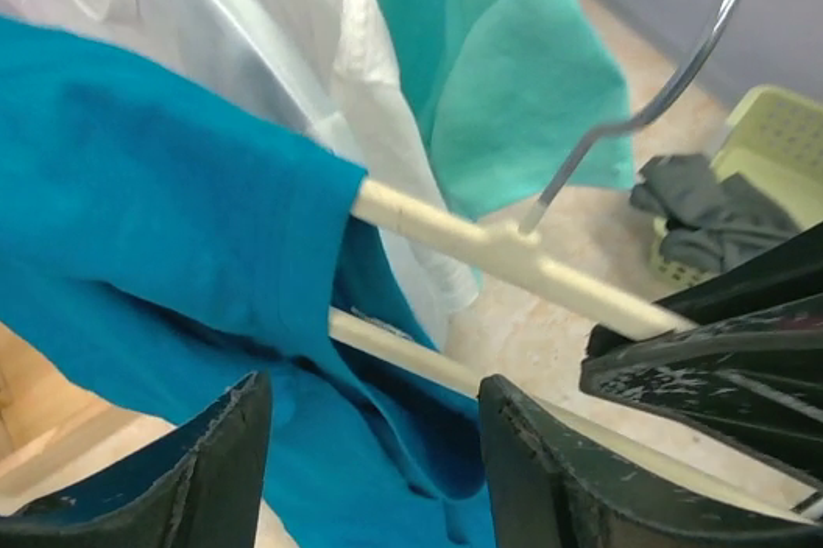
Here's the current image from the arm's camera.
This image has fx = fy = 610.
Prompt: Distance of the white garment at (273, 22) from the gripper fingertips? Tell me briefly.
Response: 0.157 m, roughly.

